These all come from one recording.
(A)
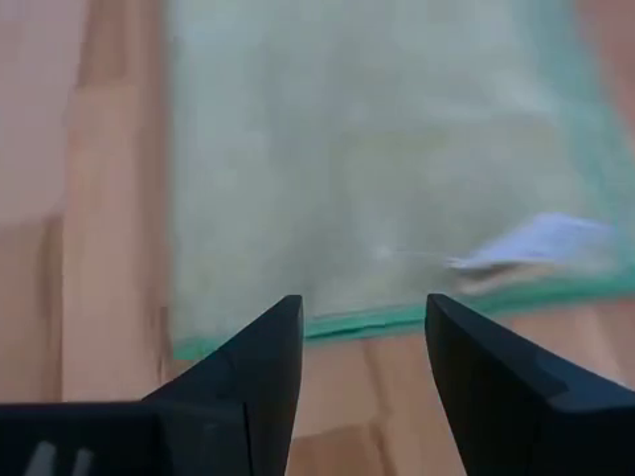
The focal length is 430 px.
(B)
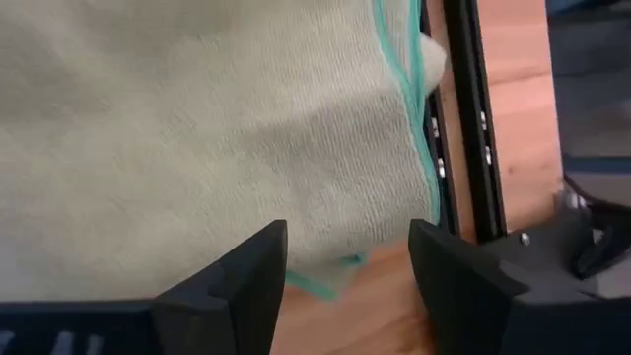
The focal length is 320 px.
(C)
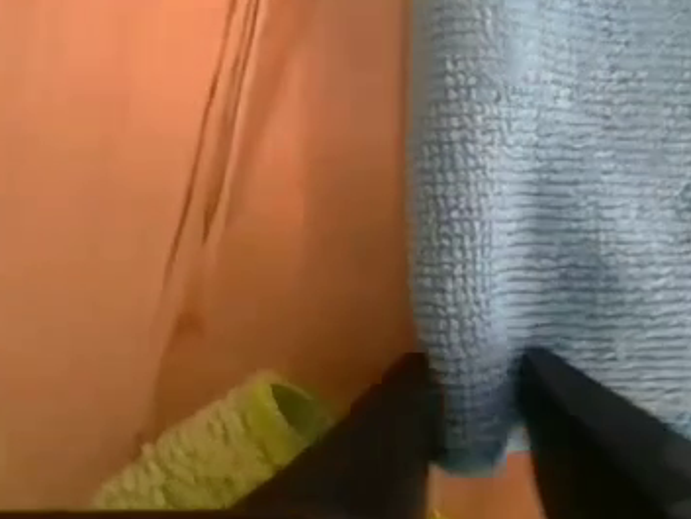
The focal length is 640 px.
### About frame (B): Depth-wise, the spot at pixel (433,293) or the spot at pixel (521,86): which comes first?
the spot at pixel (433,293)

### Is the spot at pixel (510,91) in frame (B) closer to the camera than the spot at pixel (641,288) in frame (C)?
no

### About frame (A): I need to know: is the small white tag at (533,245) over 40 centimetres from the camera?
no

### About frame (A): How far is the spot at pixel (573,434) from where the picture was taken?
5.2 centimetres

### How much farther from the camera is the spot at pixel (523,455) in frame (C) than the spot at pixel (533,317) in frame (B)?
5.3 centimetres

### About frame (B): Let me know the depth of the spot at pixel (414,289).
30.2 centimetres

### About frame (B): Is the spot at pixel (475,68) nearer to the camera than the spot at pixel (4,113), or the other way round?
the spot at pixel (4,113)

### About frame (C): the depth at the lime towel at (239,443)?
10.3 centimetres

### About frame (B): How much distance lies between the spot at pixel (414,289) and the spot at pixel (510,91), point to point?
21.4 centimetres

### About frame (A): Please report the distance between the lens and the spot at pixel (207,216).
19.8 centimetres

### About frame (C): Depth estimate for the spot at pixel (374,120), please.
10.3 centimetres

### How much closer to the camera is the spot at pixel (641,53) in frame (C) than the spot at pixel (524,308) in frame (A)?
7.1 centimetres

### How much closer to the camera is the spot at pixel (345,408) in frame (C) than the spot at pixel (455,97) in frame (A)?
10.0 centimetres

